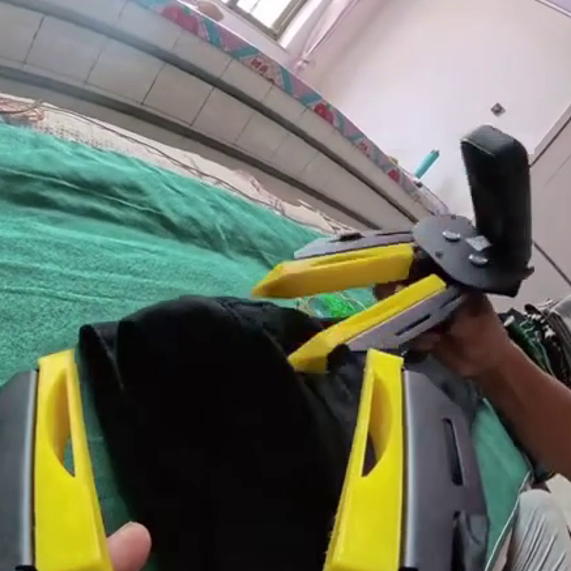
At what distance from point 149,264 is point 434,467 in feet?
1.19

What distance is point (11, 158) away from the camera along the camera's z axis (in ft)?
1.12

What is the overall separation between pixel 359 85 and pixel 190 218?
3.54m

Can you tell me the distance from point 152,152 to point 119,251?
399 mm

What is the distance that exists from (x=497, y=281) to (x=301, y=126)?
1.59 metres

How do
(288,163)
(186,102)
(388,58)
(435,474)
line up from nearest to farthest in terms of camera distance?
(435,474)
(186,102)
(288,163)
(388,58)

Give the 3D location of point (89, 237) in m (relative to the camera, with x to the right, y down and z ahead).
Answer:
(-0.209, -0.059, 0.362)

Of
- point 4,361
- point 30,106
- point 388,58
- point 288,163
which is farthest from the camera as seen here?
point 388,58

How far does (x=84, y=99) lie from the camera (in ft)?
3.52

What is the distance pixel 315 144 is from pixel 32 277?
1681 millimetres

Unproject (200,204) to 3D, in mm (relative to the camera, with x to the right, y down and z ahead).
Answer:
(-131, -131, 571)

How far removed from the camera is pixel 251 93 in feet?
4.61

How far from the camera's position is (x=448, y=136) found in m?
2.88

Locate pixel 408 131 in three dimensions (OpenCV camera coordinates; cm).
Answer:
(109.6, -136.6, 308.7)

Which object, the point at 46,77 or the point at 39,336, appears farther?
the point at 46,77

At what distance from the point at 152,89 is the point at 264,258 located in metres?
0.99

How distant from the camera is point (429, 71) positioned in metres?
3.02

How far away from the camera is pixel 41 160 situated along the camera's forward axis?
374mm

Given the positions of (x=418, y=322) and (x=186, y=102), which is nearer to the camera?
(x=418, y=322)

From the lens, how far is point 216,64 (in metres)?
1.25

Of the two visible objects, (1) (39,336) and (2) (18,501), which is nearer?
(2) (18,501)

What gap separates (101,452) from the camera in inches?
7.40

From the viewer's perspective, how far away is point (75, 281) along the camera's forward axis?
29.0 centimetres
